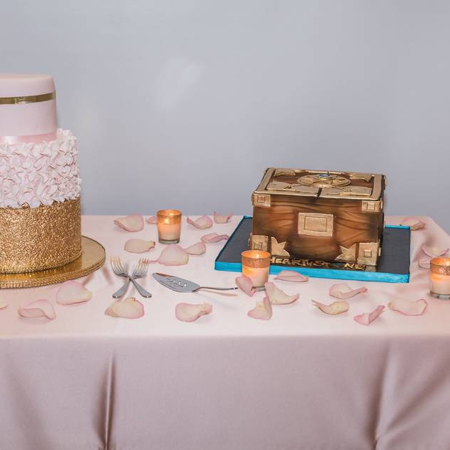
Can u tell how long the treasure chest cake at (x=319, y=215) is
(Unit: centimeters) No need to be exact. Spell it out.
twenty-three centimetres

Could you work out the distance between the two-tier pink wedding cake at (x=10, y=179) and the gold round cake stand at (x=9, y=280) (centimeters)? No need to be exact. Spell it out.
seventeen centimetres

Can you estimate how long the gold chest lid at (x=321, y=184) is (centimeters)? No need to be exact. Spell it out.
twenty-three centimetres

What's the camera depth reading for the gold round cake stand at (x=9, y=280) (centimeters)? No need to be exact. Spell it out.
one hundred eighty-four centimetres

